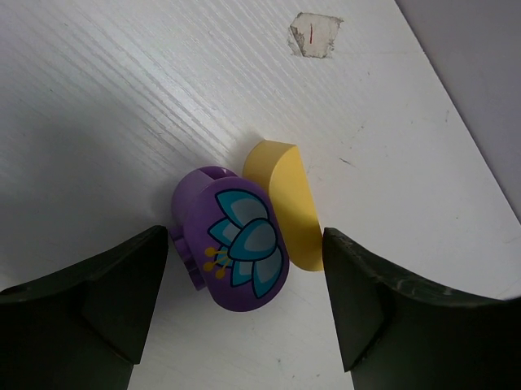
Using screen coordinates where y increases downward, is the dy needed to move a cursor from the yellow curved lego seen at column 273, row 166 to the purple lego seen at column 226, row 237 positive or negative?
positive

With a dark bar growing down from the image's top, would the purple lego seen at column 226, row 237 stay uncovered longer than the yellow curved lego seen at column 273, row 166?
yes

